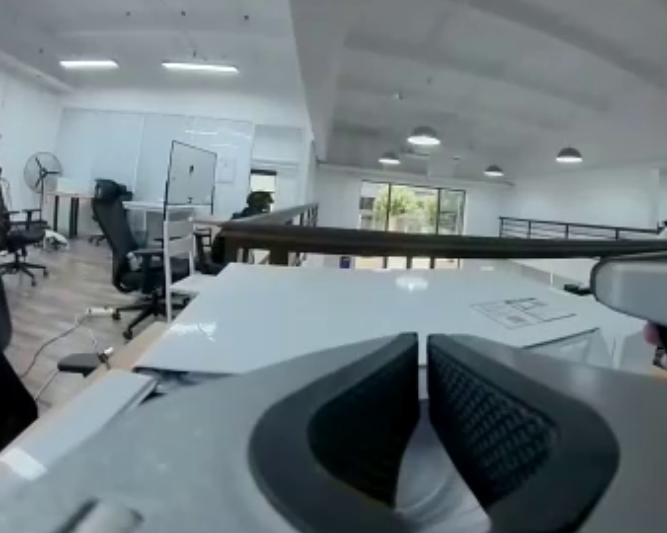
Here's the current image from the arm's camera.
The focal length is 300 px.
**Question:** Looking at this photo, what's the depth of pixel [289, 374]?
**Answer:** That's 9.1 centimeters.

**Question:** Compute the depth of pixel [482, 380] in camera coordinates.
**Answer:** I'd say 7.7 centimeters.

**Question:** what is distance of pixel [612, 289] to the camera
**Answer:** Approximately 11.8 centimeters.

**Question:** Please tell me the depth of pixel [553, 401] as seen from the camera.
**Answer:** It's about 5.8 centimeters away.

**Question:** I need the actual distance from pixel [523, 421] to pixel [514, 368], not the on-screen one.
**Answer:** ~1.8 centimeters

